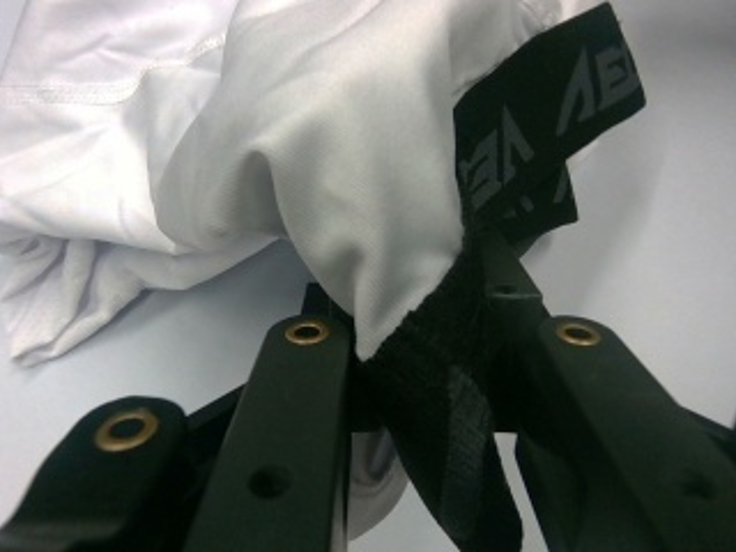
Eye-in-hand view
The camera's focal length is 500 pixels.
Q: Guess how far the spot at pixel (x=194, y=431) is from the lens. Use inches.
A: about 2.7 inches
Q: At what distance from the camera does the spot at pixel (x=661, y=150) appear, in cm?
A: about 21.4 centimetres
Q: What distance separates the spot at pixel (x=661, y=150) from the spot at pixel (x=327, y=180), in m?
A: about 0.196 metres
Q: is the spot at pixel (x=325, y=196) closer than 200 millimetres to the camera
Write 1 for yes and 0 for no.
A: 1
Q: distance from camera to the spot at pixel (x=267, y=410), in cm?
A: about 6.2 centimetres
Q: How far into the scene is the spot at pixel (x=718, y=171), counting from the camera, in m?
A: about 0.205 metres
